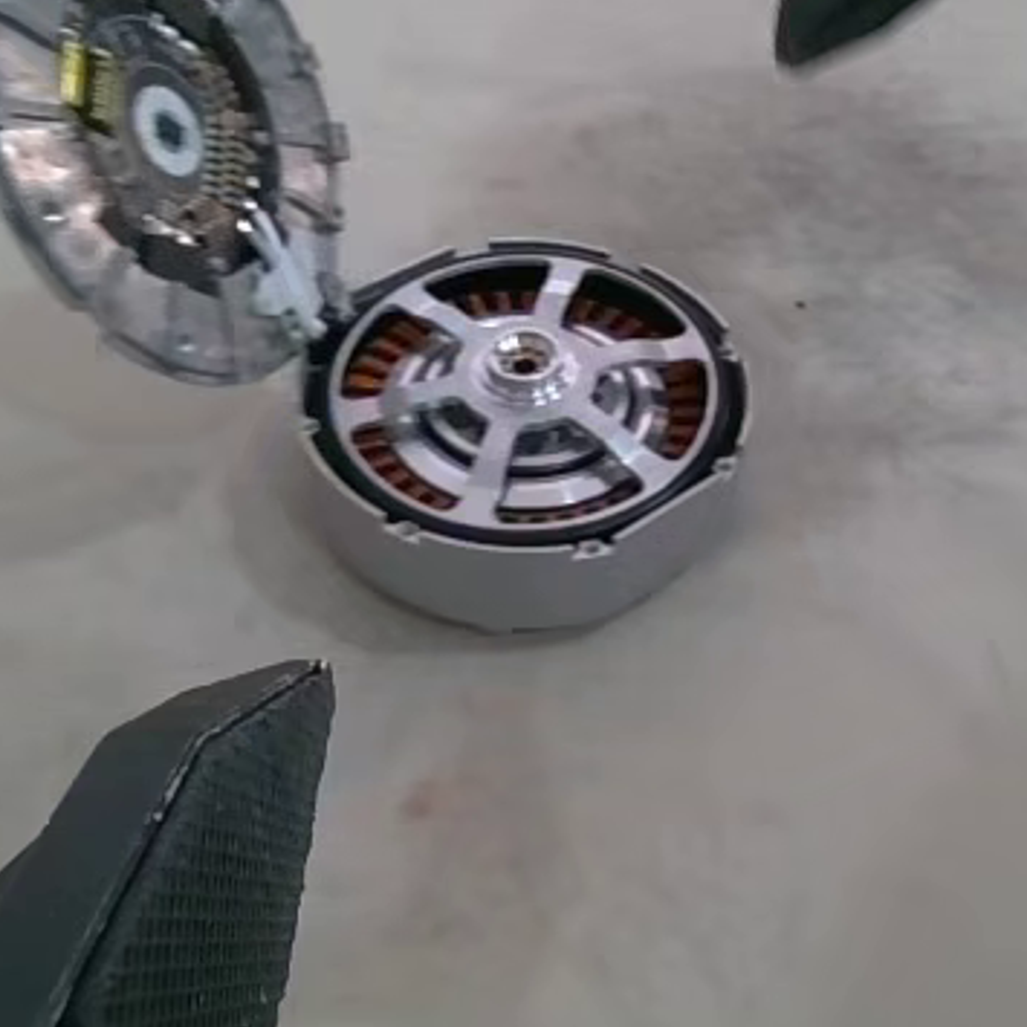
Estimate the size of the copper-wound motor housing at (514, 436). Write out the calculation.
True size ≈ 8.8 cm
Edge pixels: (305, 436), (744, 436)
Size in pixels = 744 - 305 = 439 px
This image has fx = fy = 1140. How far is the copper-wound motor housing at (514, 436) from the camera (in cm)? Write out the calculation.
Depth = focal length * true size / size in pixels = 1140 * 8.8 / 439 = 22.9 cm
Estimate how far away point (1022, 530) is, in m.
0.257
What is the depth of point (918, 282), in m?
0.309
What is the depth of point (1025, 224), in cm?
33.1
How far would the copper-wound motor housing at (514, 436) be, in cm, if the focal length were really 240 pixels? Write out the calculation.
Depth = focal length * true size / size in pixels = 240 * 8.8 / 439 = 4.8 cm
